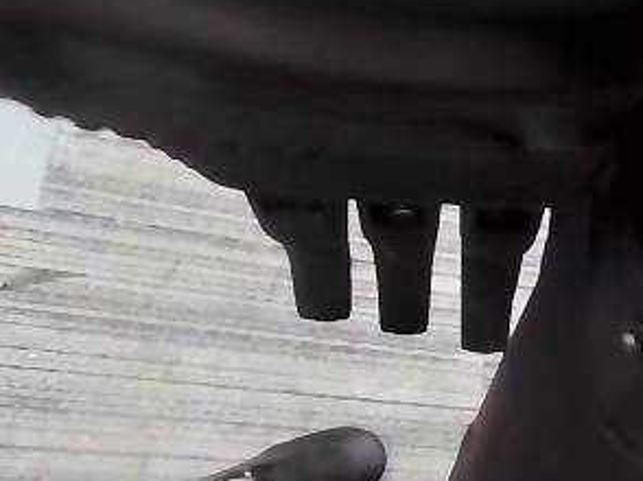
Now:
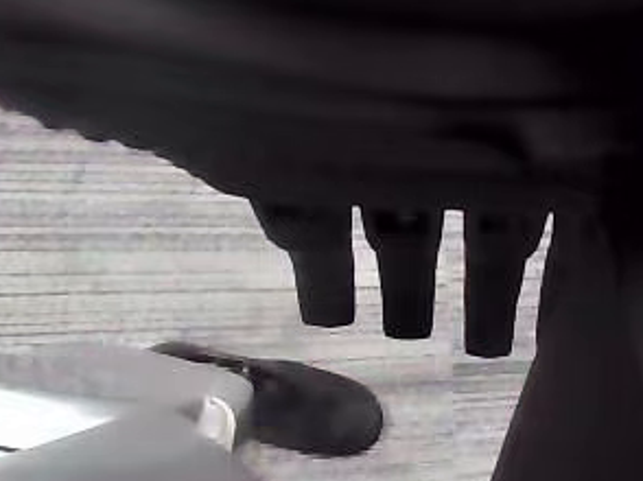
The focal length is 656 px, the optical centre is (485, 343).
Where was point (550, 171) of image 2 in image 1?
on the gripper
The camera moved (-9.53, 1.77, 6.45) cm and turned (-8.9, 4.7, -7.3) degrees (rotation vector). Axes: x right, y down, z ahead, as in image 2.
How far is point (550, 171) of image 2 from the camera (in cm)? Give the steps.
Match in image 1: it moves with the camera, so can't triangulate
Depth ≈ 7.0 cm
